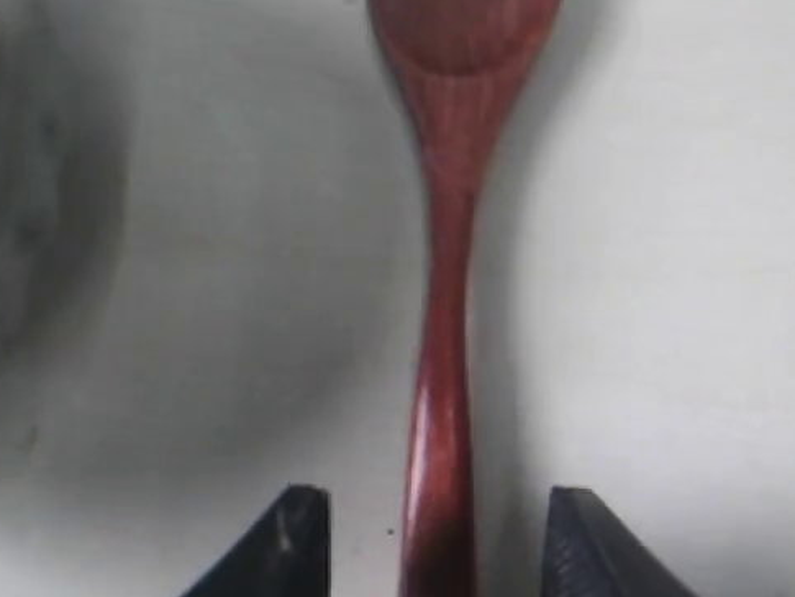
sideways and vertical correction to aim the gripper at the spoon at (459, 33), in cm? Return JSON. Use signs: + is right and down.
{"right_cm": 0.4, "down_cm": -7.1}
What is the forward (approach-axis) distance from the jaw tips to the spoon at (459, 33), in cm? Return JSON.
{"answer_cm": 6.7}
